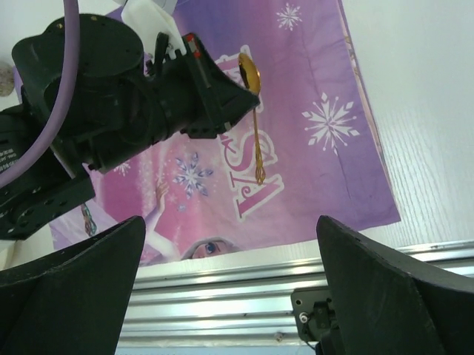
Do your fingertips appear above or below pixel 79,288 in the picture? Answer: The fingertips appear above pixel 79,288 in the picture.
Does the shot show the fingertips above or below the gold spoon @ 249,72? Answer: The fingertips appear below the gold spoon @ 249,72 in the shot.
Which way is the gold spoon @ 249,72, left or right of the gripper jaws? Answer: Right, that's it.
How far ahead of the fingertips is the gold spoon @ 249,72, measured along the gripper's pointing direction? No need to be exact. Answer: Around 26 cm to go.
